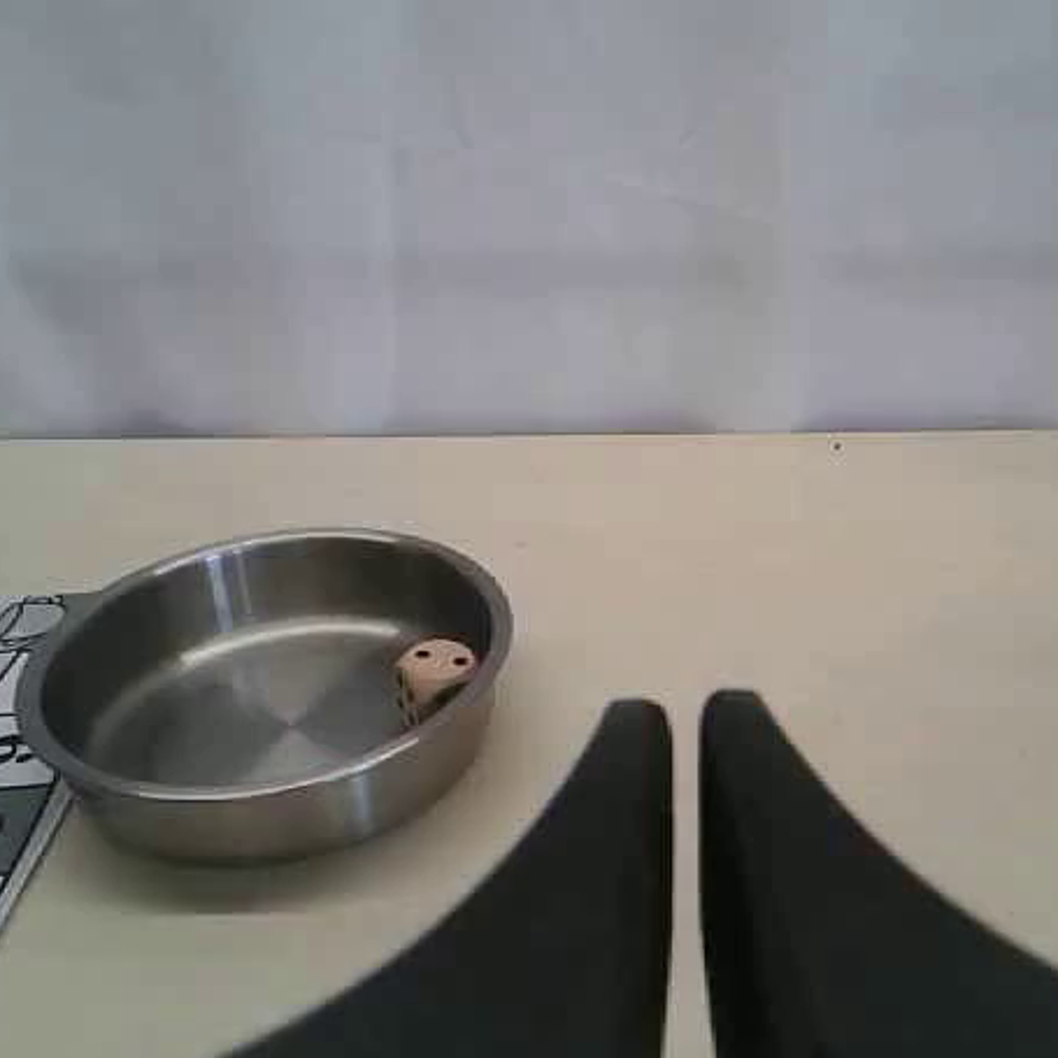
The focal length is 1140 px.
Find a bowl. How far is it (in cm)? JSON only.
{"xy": [249, 812], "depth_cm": 36.3}
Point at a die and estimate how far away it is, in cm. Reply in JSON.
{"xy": [435, 680], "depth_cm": 44.3}
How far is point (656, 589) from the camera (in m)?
0.562
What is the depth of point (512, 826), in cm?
41.6
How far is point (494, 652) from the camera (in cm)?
43.6
